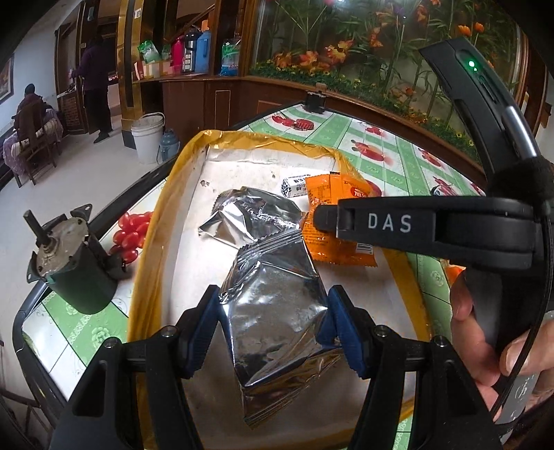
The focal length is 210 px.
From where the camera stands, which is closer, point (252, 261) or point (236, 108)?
point (252, 261)

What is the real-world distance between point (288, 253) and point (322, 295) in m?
0.03

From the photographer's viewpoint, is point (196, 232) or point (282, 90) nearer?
point (196, 232)

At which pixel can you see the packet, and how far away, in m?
(333,245), 0.155 m

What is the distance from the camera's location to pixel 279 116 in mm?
429

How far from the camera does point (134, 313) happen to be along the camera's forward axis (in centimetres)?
8.6

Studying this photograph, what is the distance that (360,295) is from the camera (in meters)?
0.16

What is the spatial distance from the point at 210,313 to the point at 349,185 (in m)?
0.15

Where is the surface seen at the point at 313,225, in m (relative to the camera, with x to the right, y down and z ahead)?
(0.030, -0.006, 0.164)

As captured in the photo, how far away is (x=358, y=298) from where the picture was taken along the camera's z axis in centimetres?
16.1

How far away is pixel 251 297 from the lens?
105 millimetres

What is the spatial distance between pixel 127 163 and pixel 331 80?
182.8 cm

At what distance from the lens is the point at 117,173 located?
1448 mm

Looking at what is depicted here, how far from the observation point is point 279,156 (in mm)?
269

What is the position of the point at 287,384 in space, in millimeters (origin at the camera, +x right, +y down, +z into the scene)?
(6, 73, 84)

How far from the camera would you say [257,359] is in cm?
8.7

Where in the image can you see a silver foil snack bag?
[277, 312]

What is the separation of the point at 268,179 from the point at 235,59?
1.35 m

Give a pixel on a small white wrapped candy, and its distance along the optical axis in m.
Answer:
[294,185], 0.223 m

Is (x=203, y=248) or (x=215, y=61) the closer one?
(x=203, y=248)

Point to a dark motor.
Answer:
[69, 263]
